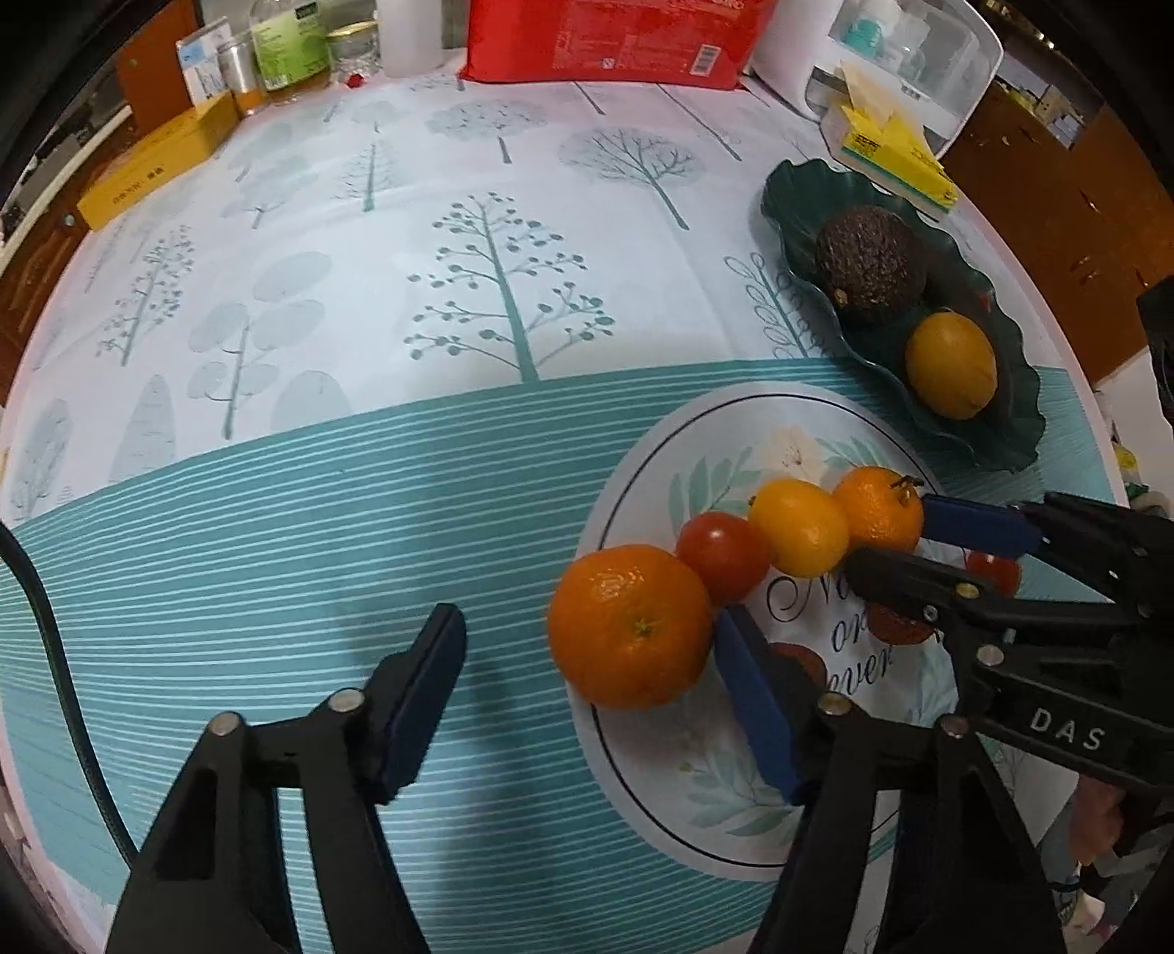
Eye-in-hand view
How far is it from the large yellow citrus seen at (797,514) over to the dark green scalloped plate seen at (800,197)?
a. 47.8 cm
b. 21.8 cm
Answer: b
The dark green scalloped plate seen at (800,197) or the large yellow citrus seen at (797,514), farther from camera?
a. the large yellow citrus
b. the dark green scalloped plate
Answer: b
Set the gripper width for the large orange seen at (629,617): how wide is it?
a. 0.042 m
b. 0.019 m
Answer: a
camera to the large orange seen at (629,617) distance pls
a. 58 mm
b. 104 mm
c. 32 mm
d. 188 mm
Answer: b
